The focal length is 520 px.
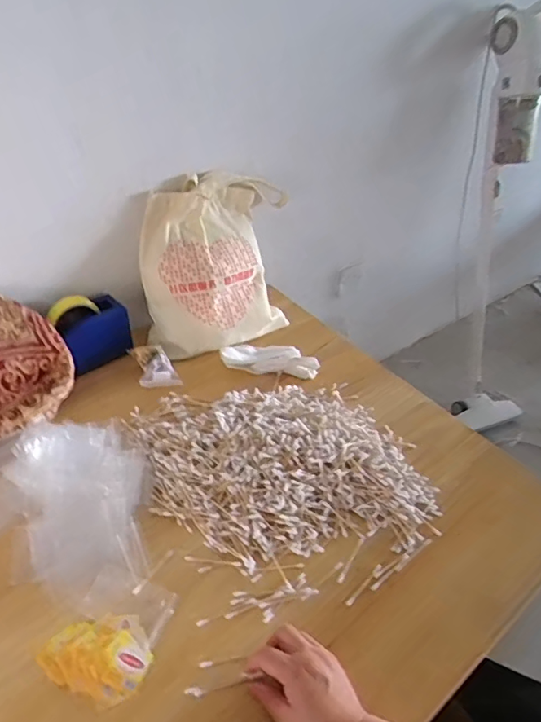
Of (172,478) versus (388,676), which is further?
(172,478)

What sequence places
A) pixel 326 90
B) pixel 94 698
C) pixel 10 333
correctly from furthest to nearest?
pixel 326 90 > pixel 10 333 > pixel 94 698

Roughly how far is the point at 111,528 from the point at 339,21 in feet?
3.55

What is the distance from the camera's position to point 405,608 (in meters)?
0.64

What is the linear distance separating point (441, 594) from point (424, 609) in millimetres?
32

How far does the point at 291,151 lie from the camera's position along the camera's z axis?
1.61 m

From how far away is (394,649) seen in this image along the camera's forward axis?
0.60 m

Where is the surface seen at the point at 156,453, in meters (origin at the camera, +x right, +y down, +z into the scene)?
(-0.168, 0.136, 0.767)

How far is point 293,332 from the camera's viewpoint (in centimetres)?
106.8

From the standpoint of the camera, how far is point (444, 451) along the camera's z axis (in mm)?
895

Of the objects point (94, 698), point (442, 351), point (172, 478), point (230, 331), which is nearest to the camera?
point (94, 698)

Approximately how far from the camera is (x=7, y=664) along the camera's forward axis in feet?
1.81

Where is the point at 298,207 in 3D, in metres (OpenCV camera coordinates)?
(0.097, -0.528, 1.791)

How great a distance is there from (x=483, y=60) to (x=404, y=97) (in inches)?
6.97

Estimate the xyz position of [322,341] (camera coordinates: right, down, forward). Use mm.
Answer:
(103, -38, 1039)

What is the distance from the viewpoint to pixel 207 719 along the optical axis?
21.18 inches

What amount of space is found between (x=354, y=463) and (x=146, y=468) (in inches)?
11.85

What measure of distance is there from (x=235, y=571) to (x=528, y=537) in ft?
1.42

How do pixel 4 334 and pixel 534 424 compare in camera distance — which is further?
pixel 534 424

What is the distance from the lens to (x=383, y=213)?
1545mm

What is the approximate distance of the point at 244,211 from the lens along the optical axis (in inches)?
39.20

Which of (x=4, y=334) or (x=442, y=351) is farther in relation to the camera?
(x=442, y=351)

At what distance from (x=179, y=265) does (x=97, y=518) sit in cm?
43.8
